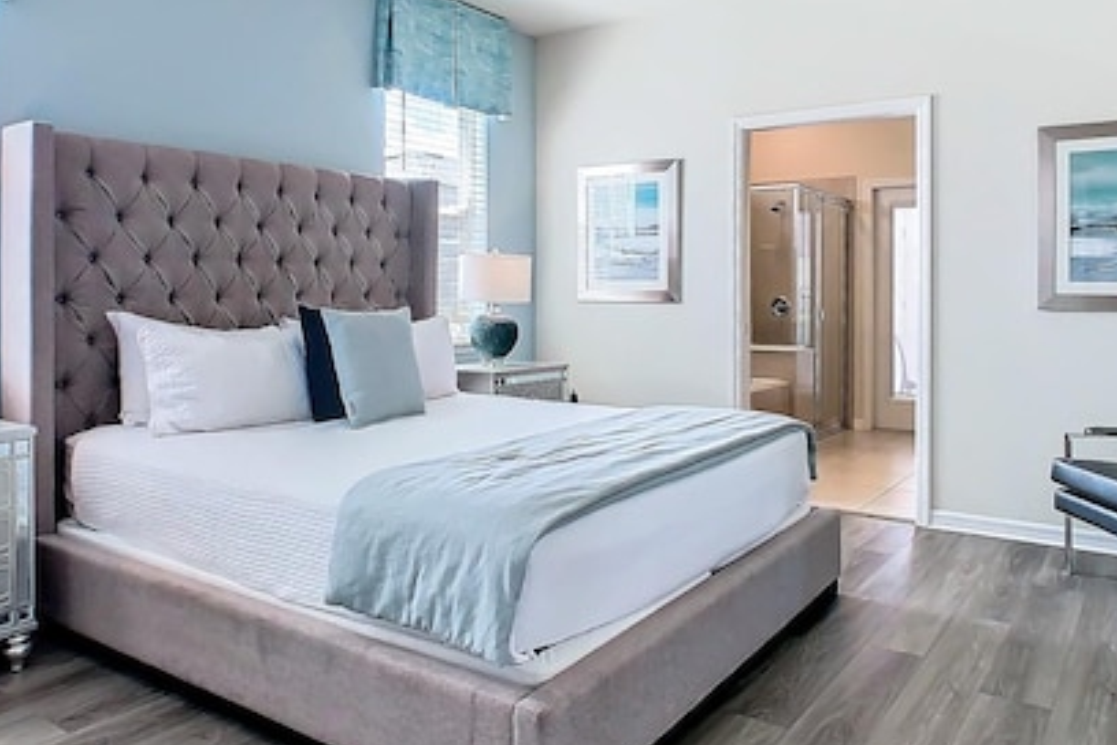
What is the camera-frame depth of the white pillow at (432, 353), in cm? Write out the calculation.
Edge pixels: (427, 317), (445, 397)
Real size across the view ≈ 35.7 cm
Size in pixels = sqrt((445 - 427)^2 + (397 - 317)^2) = 82 px
Focal length ≈ 930 px
Distance = focal length * real size / size in pixels = 930 * 35.7 / 82 = 404.9 cm
